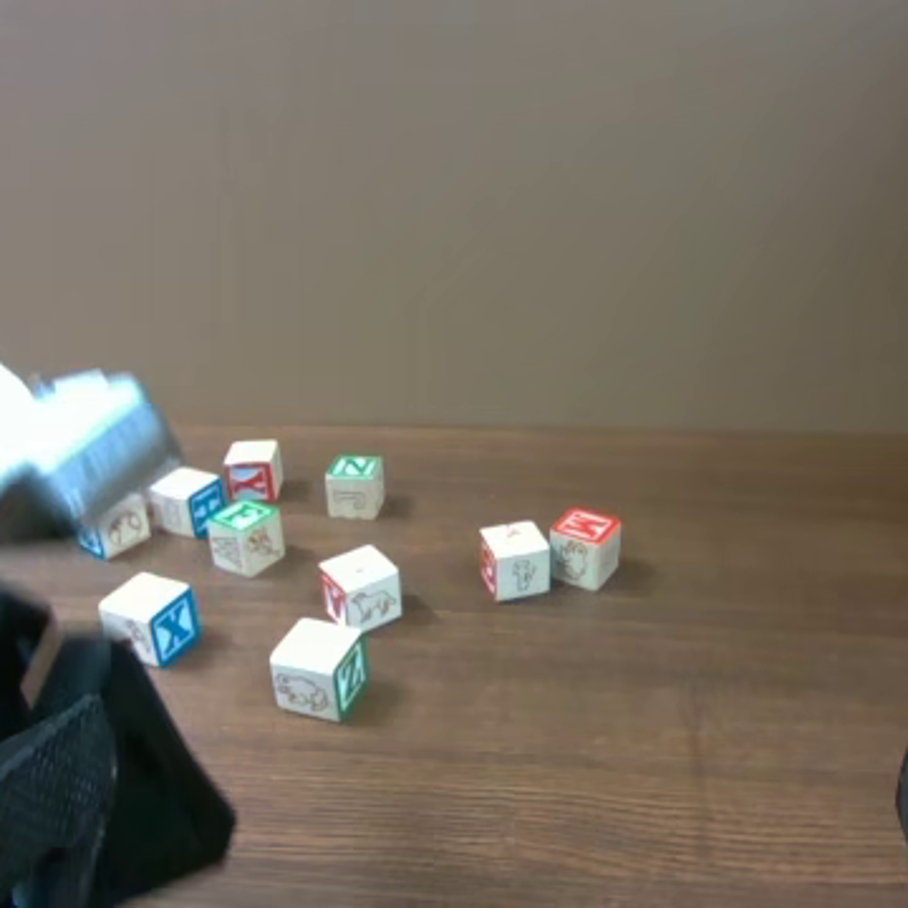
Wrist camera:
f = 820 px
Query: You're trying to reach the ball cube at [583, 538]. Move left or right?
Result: right
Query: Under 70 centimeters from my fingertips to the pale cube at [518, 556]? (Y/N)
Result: Y
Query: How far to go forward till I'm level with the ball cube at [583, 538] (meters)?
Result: around 0.304 meters
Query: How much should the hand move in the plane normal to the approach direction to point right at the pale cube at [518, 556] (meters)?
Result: 0.004 meters right / 0.153 meters down
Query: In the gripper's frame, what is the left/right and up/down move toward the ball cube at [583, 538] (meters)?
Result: 0.039 meters right / 0.151 meters down
